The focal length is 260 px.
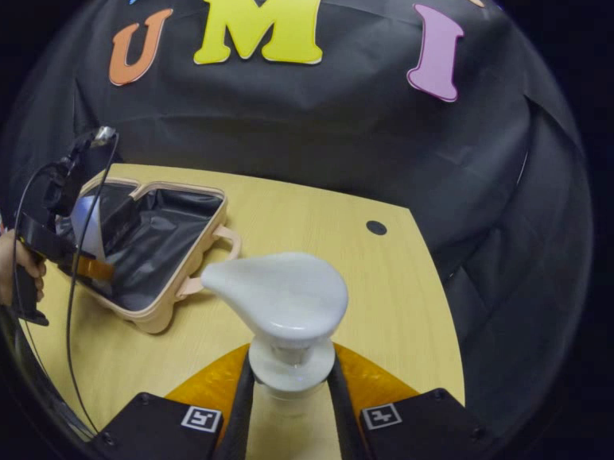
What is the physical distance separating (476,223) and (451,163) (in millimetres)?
327

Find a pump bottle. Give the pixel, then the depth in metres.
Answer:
(285, 299), 0.074 metres

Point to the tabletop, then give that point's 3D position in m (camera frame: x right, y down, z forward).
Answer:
[400,315], at (0.164, 0.166, 0.384)

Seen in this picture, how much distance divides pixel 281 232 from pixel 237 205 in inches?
5.67

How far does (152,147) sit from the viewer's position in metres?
0.671

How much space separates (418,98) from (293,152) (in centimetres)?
37.9

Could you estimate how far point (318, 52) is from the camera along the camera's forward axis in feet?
1.440

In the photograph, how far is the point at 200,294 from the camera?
0.353 m

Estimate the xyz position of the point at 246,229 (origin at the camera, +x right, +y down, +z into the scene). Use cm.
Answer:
(-12.5, -0.2, 50.4)

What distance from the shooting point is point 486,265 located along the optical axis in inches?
32.24

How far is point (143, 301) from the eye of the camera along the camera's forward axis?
0.293 meters

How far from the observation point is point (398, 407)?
6.4 centimetres

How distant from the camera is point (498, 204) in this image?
71.5 cm

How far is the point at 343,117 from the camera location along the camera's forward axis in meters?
0.552

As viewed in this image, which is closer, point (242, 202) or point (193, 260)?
point (193, 260)

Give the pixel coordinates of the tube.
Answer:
(84, 221)

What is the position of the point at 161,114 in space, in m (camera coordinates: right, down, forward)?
(-0.443, -0.409, 0.586)

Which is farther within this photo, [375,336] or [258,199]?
[258,199]

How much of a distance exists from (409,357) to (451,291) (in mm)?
866

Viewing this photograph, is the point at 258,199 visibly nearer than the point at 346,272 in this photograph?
No

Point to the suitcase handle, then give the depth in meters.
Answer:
[235, 241], 0.399 meters
